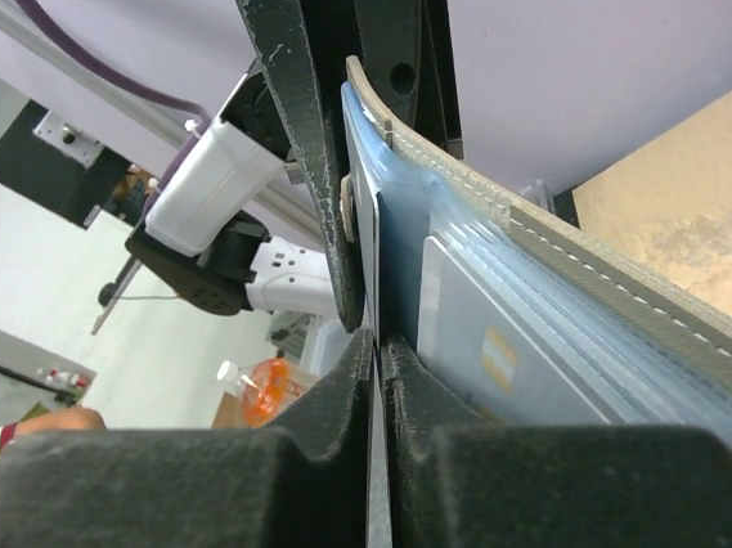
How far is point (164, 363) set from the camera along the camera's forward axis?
2.769m

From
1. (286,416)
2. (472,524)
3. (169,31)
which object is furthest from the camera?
(169,31)

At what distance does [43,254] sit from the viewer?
2639 mm

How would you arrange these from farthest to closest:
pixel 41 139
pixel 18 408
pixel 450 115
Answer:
pixel 18 408 > pixel 41 139 > pixel 450 115

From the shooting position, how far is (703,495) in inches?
1.21

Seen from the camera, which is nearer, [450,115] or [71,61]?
[450,115]

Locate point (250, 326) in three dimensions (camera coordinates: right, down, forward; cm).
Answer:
(-70.7, 31.9, 310.8)

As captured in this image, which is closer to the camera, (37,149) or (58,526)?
(58,526)

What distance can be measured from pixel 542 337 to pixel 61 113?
3.774 feet

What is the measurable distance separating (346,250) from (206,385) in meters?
2.906

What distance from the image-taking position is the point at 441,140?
200 millimetres

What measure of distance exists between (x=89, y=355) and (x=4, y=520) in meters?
2.948

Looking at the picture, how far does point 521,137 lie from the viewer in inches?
26.11

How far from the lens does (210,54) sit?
63.0 centimetres

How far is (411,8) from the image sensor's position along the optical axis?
0.156m

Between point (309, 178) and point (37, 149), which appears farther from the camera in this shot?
point (37, 149)

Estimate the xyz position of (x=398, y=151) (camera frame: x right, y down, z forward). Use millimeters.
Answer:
(7, -28, 115)

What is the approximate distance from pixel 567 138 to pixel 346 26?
1.824 ft

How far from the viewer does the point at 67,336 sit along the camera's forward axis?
2.575 m

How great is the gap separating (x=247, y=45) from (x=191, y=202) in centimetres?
30.4

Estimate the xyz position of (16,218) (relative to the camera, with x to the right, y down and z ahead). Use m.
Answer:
(-1.807, -0.288, 2.633)

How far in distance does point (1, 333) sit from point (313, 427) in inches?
117.98

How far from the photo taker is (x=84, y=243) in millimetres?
2765
